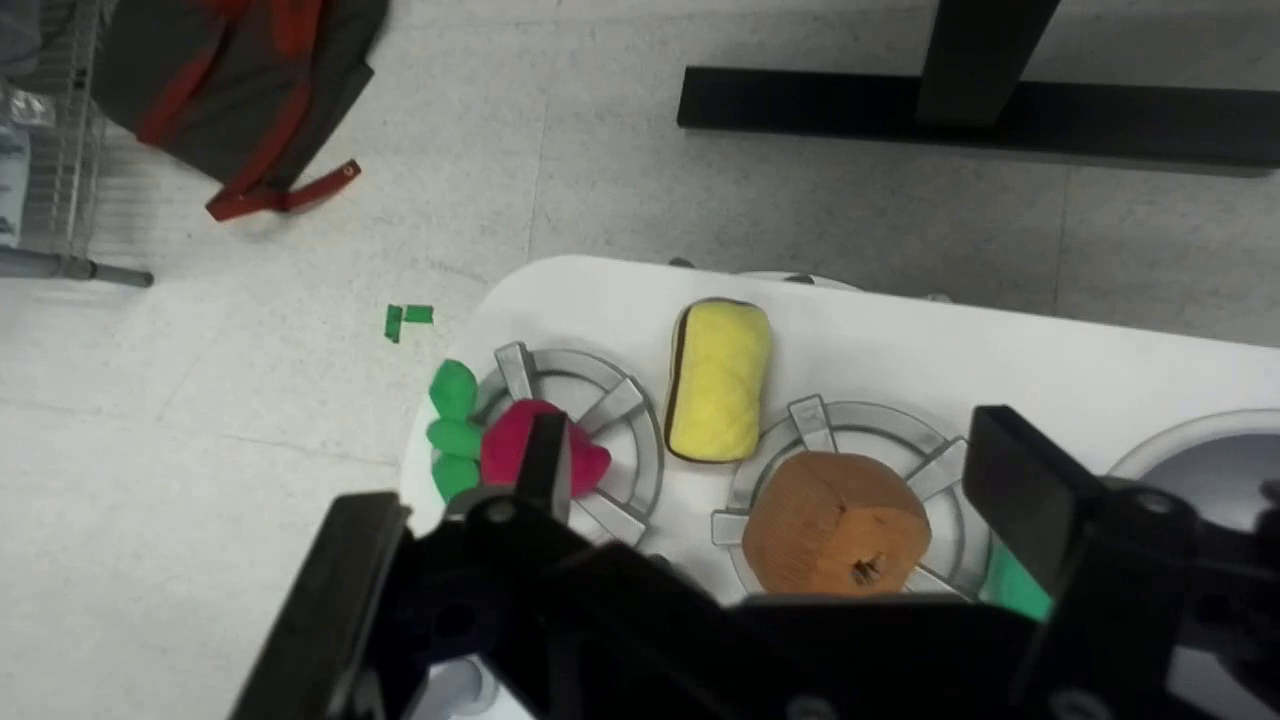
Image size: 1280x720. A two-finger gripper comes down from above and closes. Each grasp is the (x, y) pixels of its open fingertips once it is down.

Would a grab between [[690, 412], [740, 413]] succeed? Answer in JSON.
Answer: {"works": false, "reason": "too_narrow"}

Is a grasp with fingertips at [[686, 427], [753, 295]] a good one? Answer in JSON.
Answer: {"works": false, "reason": "finger_hits_object"}

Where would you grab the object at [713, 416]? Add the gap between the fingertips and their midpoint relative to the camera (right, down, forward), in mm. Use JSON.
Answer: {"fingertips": [[656, 379], [784, 384]], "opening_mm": 74, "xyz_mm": [43, 11, 420]}

